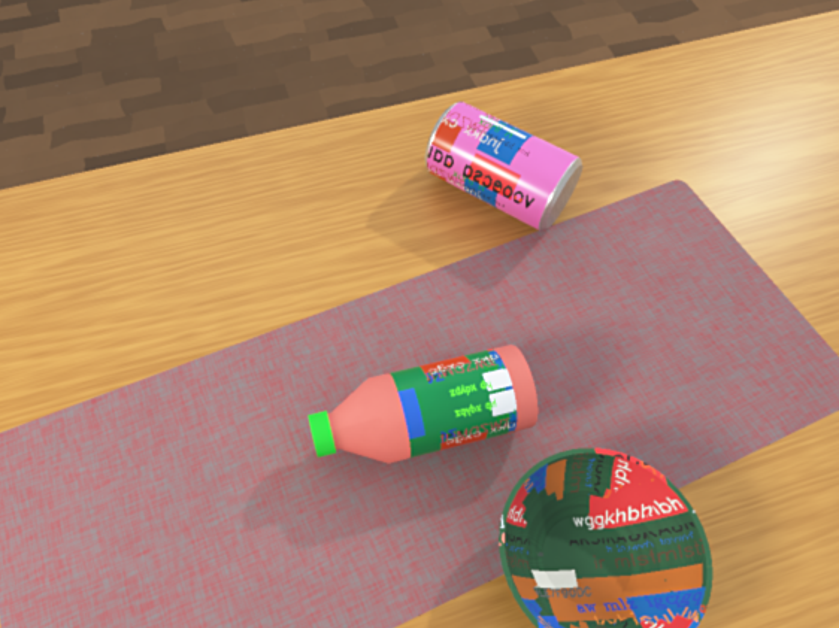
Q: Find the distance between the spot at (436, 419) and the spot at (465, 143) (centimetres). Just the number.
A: 24.7
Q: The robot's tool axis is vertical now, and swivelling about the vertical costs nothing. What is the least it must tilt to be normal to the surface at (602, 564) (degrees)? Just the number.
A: 0
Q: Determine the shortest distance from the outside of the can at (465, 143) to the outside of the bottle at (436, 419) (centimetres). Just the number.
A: 12.6
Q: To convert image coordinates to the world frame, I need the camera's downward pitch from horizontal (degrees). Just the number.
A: 59
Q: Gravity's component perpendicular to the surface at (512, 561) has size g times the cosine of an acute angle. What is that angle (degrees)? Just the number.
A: 55
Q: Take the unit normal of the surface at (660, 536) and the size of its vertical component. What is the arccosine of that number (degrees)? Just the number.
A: 48
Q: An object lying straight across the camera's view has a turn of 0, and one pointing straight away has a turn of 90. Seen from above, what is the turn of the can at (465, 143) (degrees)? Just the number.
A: 34
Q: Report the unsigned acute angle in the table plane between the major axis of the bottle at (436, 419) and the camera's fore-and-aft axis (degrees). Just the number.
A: 70
